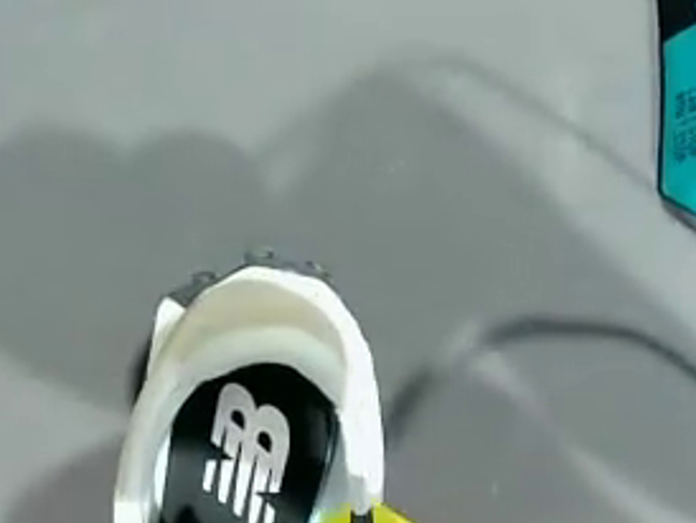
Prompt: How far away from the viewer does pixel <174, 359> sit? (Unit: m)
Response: around 0.15 meters

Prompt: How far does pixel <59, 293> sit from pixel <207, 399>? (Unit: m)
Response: around 0.10 meters

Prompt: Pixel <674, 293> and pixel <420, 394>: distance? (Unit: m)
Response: around 0.18 meters

